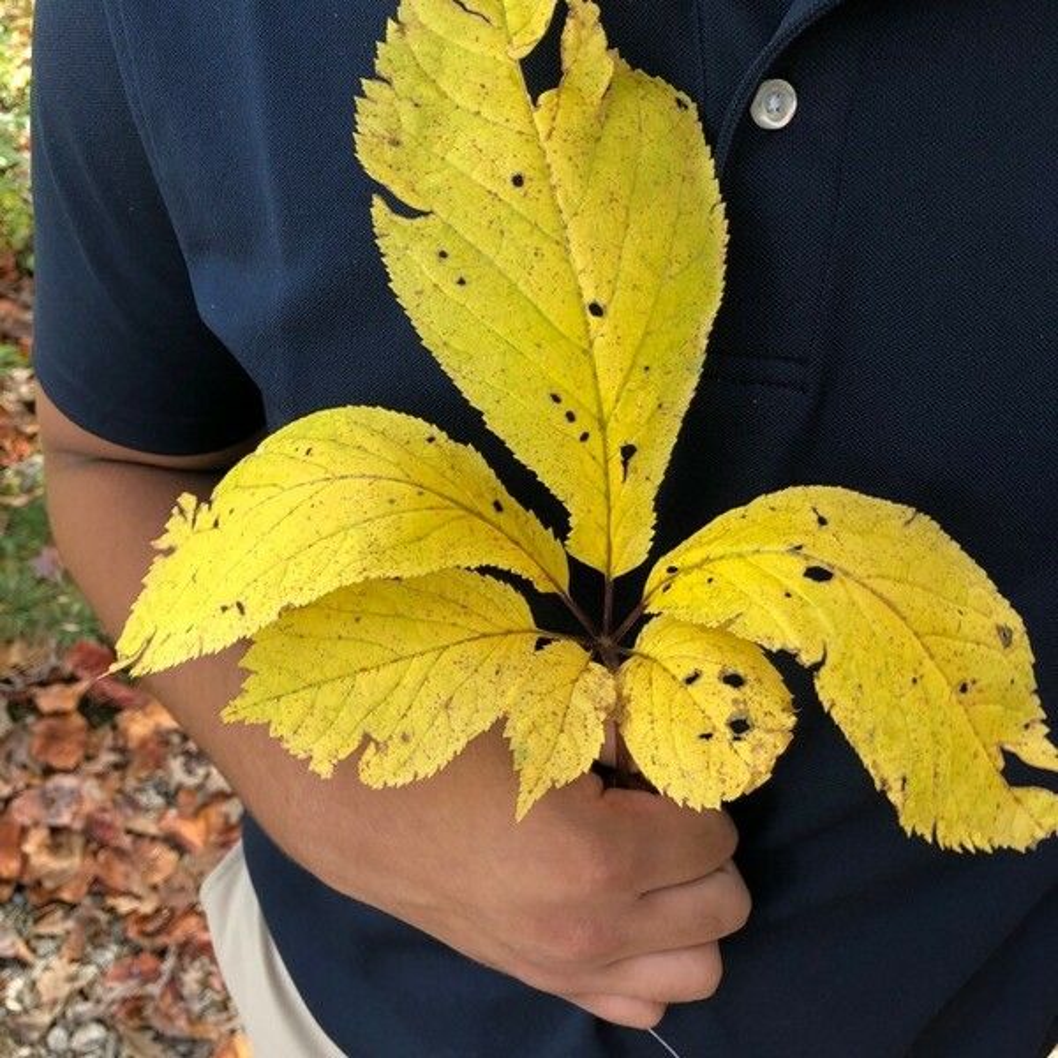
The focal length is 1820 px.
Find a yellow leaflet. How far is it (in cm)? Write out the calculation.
Location: (327, 531)
Edges: (143, 588), (496, 478)
Span in pixels = √((496 − 143)² + (588 − 478)²) = 370 px
Physical span ≈ 12.1 cm
Depth = focal length × physical span ÷ span in pixels = 1820 × 12.1 ÷ 370 = 59.5 cm
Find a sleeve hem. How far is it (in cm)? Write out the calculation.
Location: (141, 424)
Edges: (37, 381), (251, 436)
Span in pixels = √((251 − 37)² + (436 − 381)²) = 221 px
Physical span ≈ 10.5 cm
Depth = focal length × physical span ÷ span in pixels = 1820 × 10.5 ÷ 221 = 86.5 cm
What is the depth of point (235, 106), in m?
0.70
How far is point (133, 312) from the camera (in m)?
0.82
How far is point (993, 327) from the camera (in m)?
0.67
